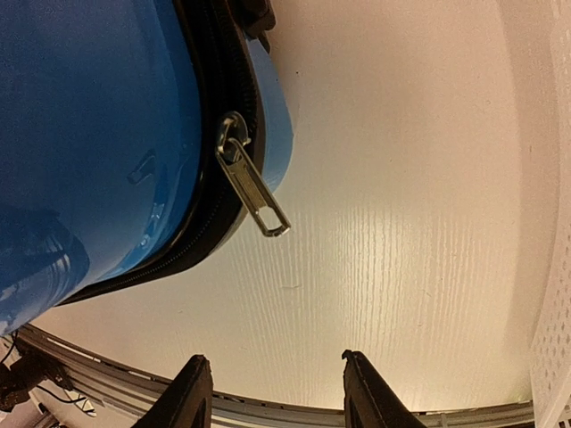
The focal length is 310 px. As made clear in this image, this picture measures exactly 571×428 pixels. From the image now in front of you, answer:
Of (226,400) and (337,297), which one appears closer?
(337,297)

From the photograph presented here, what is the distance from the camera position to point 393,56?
0.177 metres

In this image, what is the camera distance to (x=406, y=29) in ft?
0.556

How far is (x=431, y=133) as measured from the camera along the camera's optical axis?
184mm

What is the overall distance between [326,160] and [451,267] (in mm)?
123

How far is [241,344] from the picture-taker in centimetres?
27.6

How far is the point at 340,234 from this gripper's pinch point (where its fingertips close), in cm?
14.0

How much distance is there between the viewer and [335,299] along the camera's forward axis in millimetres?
235

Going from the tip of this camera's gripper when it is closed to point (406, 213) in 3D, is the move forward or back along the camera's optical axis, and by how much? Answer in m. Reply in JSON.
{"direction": "forward", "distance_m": 0.110}

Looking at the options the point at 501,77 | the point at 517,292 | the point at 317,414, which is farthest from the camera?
the point at 317,414

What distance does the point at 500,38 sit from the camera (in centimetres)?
15.0

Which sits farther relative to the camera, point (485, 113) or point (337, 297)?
point (337, 297)

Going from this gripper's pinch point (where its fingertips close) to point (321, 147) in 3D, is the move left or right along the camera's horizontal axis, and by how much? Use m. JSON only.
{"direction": "right", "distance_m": 0.030}

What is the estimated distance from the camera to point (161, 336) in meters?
0.307

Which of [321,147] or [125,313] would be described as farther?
[125,313]

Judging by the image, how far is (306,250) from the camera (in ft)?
0.760

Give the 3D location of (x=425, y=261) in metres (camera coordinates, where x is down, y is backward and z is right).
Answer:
(0.035, -0.208, 0.108)

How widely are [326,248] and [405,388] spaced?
6.36 inches

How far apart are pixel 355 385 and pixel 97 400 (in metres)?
0.540

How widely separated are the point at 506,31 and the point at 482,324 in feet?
0.743

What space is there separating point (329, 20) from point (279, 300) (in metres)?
0.220

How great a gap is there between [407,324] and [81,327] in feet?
1.383

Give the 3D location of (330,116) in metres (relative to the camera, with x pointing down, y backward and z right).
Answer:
(-0.067, -0.201, 0.035)

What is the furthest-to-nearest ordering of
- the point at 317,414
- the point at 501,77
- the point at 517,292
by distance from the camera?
the point at 317,414 → the point at 517,292 → the point at 501,77

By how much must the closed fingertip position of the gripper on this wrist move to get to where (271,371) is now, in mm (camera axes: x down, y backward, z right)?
(102, -183, -7)

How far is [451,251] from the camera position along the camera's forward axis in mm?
200

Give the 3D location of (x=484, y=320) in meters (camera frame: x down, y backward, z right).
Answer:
(0.087, -0.204, 0.169)
